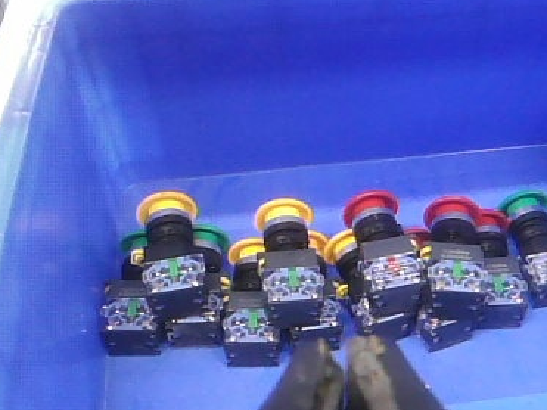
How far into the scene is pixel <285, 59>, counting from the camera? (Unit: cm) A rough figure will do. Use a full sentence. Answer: The depth of pixel <285, 59> is 50 cm.
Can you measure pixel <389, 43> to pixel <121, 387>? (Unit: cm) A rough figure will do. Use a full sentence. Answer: As the crow flies, pixel <389, 43> to pixel <121, 387> is 28 cm.
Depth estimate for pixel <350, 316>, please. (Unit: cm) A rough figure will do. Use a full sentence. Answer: Relative to the camera, pixel <350, 316> sits at a depth of 46 cm.
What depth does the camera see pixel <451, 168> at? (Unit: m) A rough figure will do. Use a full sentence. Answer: The depth of pixel <451, 168> is 0.56 m.
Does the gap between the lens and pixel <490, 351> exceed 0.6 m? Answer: no
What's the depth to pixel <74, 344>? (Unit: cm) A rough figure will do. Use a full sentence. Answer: Measured from the camera, pixel <74, 344> is 40 cm away.
